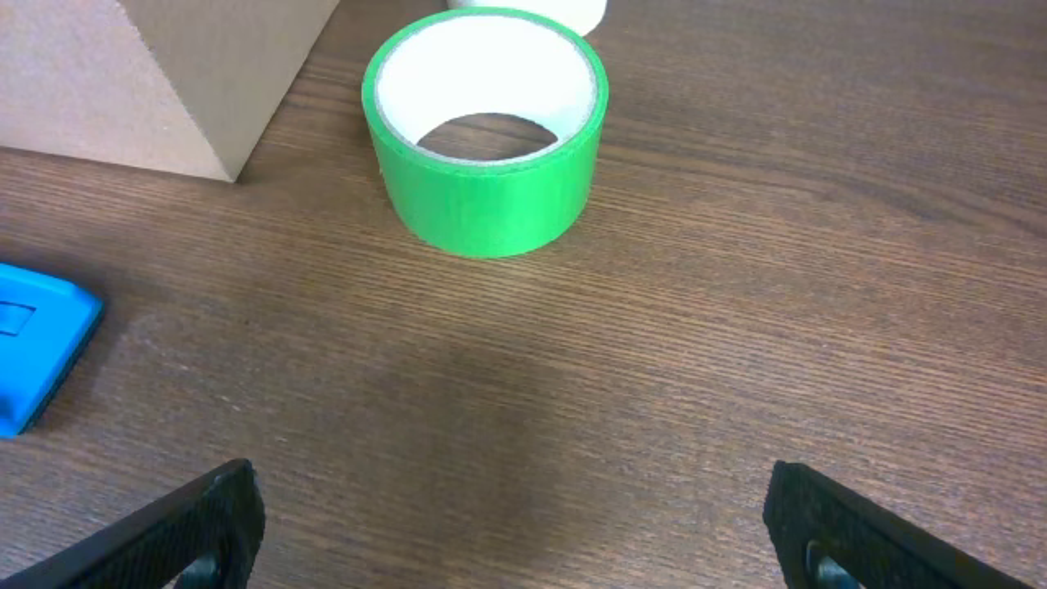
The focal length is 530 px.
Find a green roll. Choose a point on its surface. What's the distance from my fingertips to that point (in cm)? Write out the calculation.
Where the fingertips would meet: pixel (517, 487), depth: about 9.5 cm
Green roll: pixel (481, 59), depth: about 22.4 cm
Ahead = object depth - fingertip depth = 22.4 - 9.5 = 12.9 cm
Right of the fingertips: about -1.6 cm
Down from the fingertips: about -13.4 cm
Straight-line distance = sqrt(ahead^2 + right^2 + down^2) = sqrt(12.9^2 + (-1.6)^2 + (-13.4)^2) = 18.7 cm
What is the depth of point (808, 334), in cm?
20.2
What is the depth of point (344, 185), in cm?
23.2
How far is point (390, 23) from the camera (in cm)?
28.6
